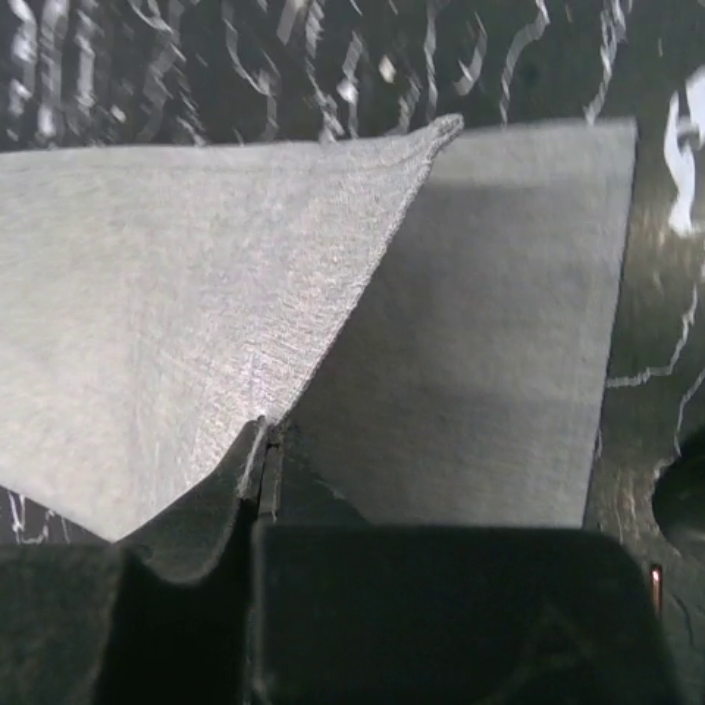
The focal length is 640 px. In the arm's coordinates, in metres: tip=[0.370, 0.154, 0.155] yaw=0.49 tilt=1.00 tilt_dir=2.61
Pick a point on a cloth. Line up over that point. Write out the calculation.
Cloth: at (125, 282)
Where the gripper would land: (496, 380)
Error right in the picture ≈ -0.216 m
Error up in the picture ≈ 0.045 m
Picture right, in the arm's axes = (cos(yaw), sin(yaw)) = (cos(0.49), sin(0.49)) = (0.882, 0.471)
Picture up, in the arm's axes = (-sin(yaw), cos(yaw)) = (-0.471, 0.882)
Move = error right × picture right + error up × picture up = -0.216 × (0.882, 0.471) + 0.045 × (-0.471, 0.882) = (-0.212, -0.062) m
New position = tip + move = (0.370, 0.154) + (-0.212, -0.062) = (0.158, 0.092) m
Distance to move = √((-0.212)² + (-0.062)²) = 0.221 m
Lined up before moving (within 0.02 m)? 0.221 ≥ 0.02, so no
